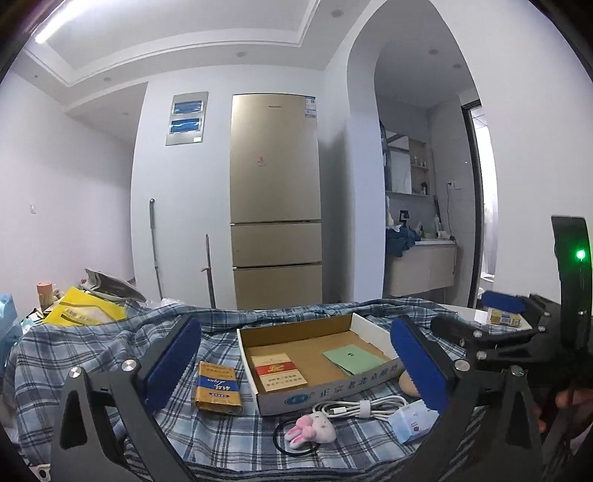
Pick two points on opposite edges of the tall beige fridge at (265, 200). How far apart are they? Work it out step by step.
Actual size ≈ 51.7 cm
Opposite edges: (230, 202), (319, 199)
Size in pixels = √((319 − 230)² + (202 − 199)²) = 89 px
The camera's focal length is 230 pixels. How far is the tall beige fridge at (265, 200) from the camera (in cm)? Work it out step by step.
Distance from the camera = focal length × actual size ÷ size in pixels = 230 × 51.7 ÷ 89 = 133.6 cm
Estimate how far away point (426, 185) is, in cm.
203.0
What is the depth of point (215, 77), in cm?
152.6
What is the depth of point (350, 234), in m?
1.55
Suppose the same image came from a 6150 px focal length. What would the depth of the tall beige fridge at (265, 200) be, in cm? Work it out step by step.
Distance from the camera = focal length × actual size ÷ size in pixels = 6150 × 51.7 ÷ 89 = 3572.5 cm
